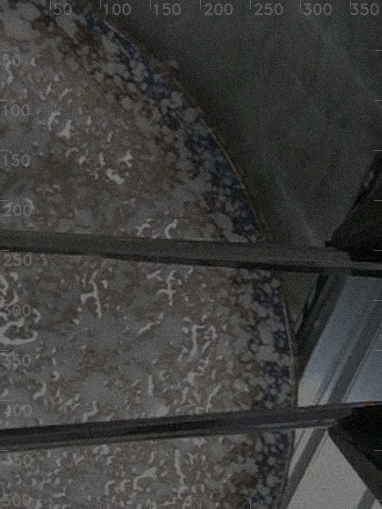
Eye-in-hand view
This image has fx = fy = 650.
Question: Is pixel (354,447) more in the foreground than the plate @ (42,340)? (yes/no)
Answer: yes

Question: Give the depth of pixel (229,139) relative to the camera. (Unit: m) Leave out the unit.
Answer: 0.216

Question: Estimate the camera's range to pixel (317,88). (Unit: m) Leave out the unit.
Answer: 0.216

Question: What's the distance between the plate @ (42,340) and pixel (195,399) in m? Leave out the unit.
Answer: 0.052

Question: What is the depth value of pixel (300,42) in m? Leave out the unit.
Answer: 0.215

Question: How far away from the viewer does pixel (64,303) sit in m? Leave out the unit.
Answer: 0.210

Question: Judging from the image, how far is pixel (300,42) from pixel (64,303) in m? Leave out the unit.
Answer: 0.114

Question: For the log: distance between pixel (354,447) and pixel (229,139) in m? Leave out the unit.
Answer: 0.122

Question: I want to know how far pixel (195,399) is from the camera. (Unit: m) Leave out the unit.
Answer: 0.212

